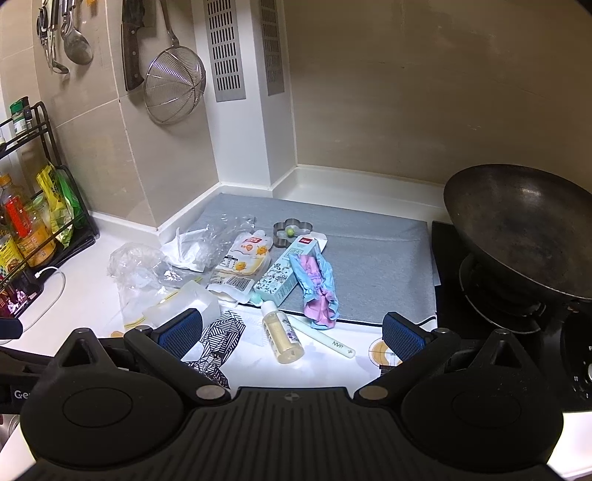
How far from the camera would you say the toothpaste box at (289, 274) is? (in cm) About 42.8 cm.
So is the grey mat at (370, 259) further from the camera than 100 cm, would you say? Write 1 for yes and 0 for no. 0
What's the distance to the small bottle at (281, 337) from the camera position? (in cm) About 34.1 cm.
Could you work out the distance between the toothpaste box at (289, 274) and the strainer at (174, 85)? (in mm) About 401 mm.
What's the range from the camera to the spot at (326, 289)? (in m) About 0.397 m.
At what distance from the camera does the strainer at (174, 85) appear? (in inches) About 16.0 in.
